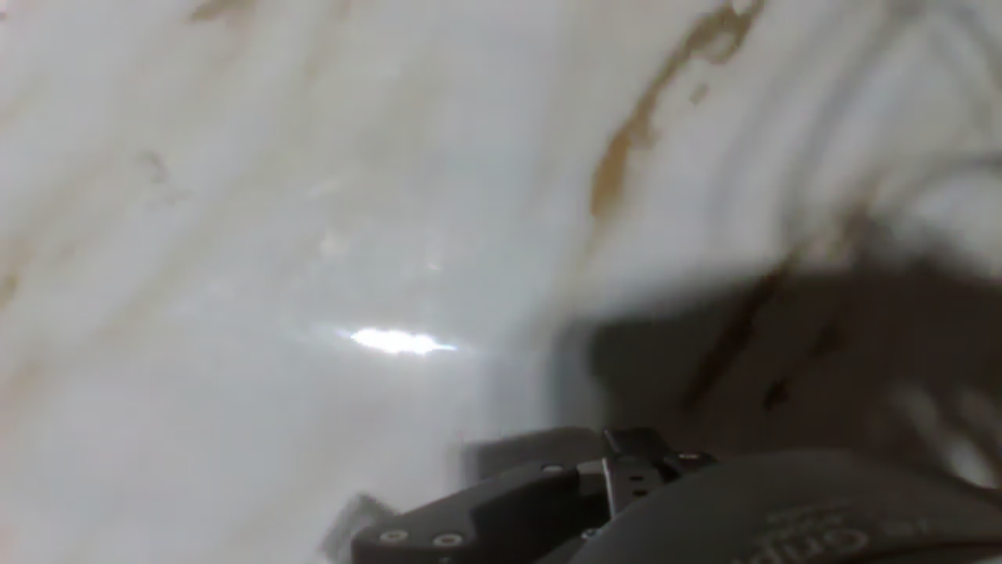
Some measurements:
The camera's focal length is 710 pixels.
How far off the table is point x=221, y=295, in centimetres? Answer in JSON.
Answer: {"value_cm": 0.0}
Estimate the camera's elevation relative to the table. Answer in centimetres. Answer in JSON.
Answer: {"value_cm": 27.2}
